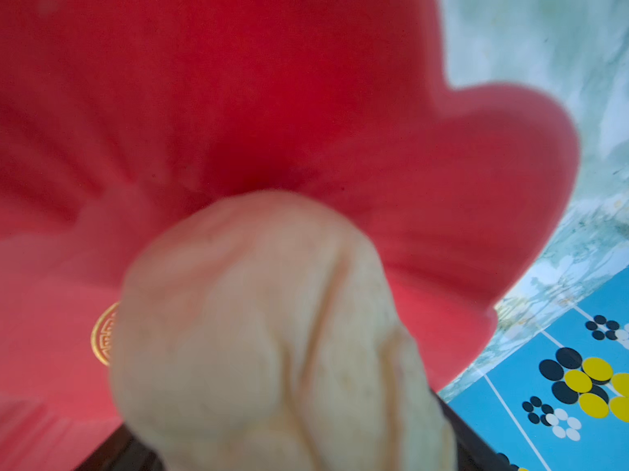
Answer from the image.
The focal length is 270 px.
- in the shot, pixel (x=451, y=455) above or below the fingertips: below
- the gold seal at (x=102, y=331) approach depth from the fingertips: 0.015m
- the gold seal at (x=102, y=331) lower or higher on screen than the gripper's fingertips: higher
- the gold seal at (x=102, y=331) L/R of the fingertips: left
